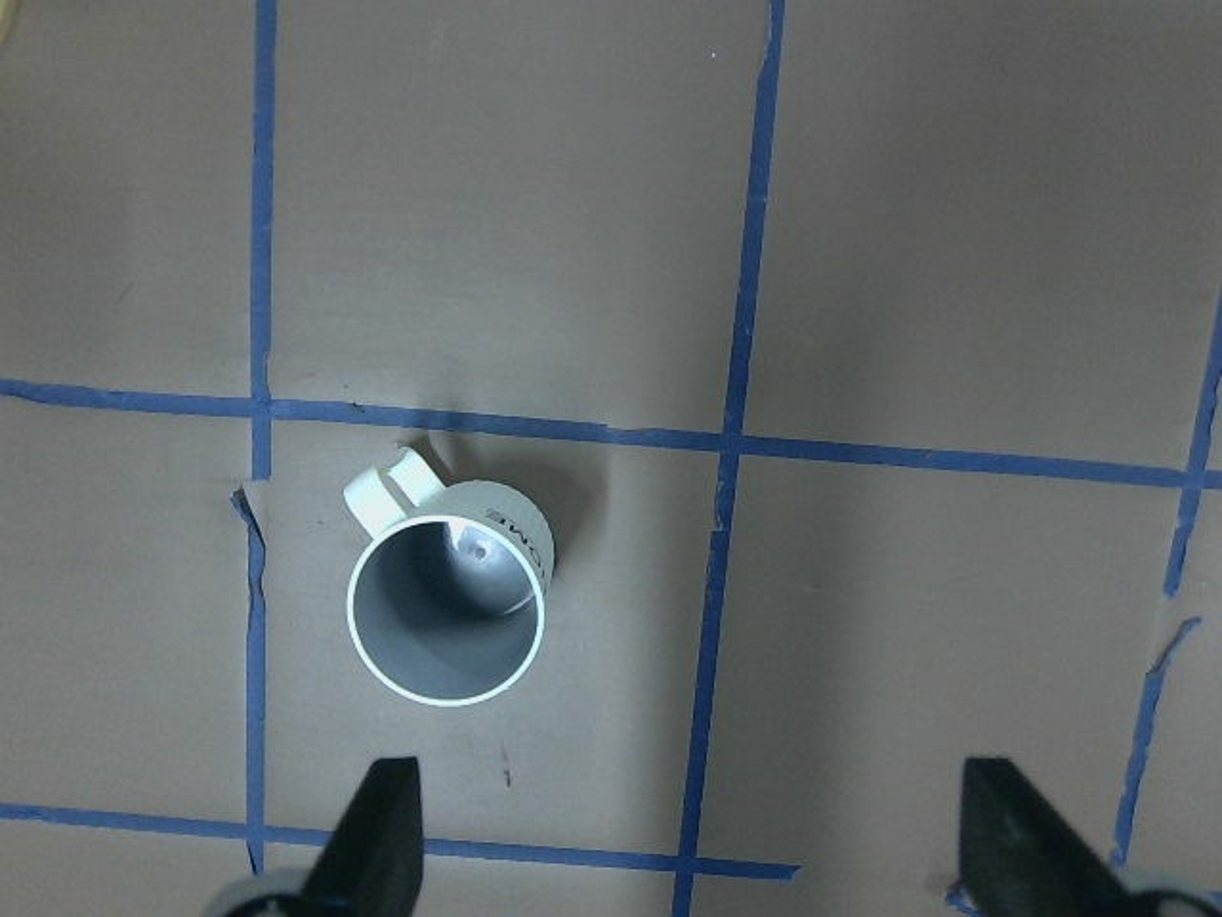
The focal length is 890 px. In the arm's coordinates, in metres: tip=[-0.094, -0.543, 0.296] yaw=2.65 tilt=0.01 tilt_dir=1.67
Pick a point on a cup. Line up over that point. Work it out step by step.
Cup: at (451, 577)
Spot straight below the gripper: (641, 502)
Gap right in the image ≈ -0.100 m
Gap up in the image ≈ -0.038 m
Image right, in the arm's axes = (cos(yaw), sin(yaw)) = (cos(2.65), sin(2.65)) = (-0.882, 0.472)
Image up, in the arm's axes = (-sin(yaw), cos(yaw)) = (-0.472, -0.882)
Move = gap right × image right + gap up × image up = -0.100 × (-0.882, 0.472) + (-0.038) × (-0.472, -0.882) = (0.106, -0.014) m
New position = tip + move = (-0.094, -0.543) + (0.106, -0.014) = (0.012, -0.557) m
Distance to move = √(0.106² + (-0.014)²) = 0.107 m
Already lined up (within 0.02 m)? 0.107 ≥ 0.02, so no
